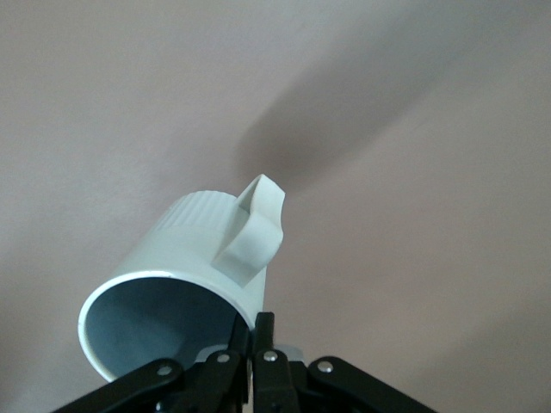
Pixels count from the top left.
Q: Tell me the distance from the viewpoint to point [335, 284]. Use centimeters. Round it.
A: 35
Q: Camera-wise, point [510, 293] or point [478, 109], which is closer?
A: point [478, 109]
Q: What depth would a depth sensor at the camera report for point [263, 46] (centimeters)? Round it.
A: 27
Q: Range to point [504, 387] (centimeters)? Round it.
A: 41
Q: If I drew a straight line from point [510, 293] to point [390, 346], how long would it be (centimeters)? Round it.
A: 14
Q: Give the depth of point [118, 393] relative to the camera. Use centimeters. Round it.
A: 10
